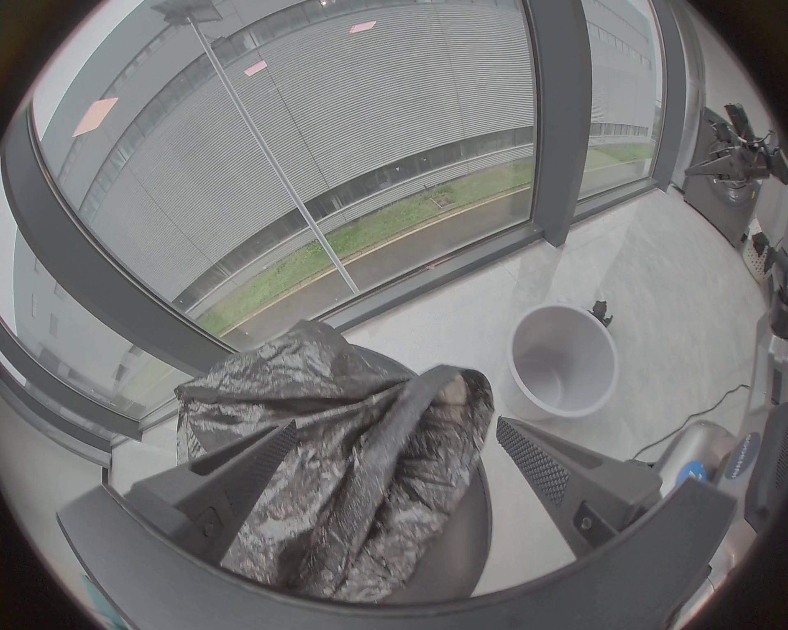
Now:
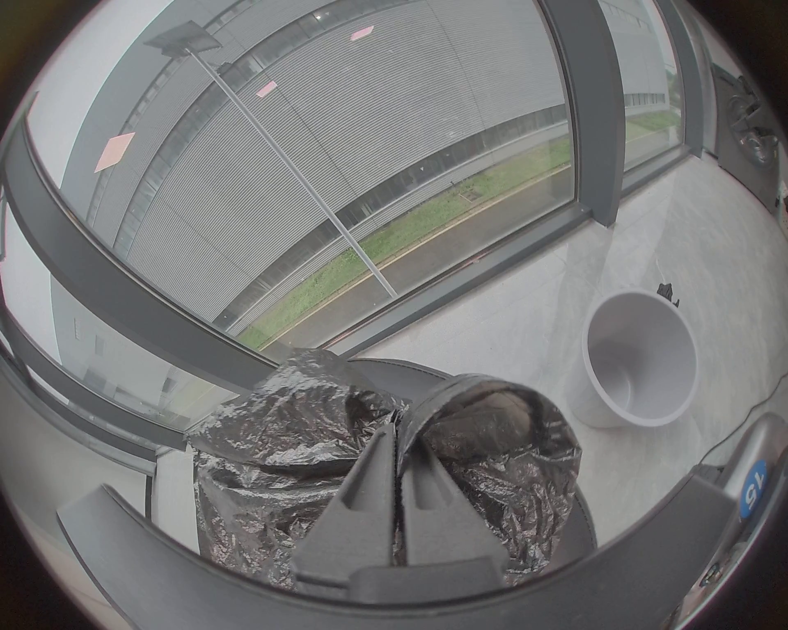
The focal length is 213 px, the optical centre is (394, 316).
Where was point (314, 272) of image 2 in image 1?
[282, 265]
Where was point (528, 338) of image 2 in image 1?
[472, 339]
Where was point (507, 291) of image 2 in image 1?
[457, 296]
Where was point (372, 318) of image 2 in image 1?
[332, 311]
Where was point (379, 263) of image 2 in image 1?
[344, 259]
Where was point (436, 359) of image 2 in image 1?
[388, 352]
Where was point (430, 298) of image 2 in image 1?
[387, 297]
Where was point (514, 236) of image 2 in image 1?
[469, 247]
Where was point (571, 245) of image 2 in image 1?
[521, 260]
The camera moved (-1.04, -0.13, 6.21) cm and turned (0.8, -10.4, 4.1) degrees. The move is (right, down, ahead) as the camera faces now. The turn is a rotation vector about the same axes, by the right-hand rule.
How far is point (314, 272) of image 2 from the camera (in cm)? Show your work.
Same point in image 1: (282, 265)
Lens distortion: too large to triangulate
Depth ~ 53.6 cm
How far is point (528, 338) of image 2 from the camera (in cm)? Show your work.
Same point in image 1: (472, 339)
Lens distortion: too large to triangulate
Depth ~ 53.2 cm
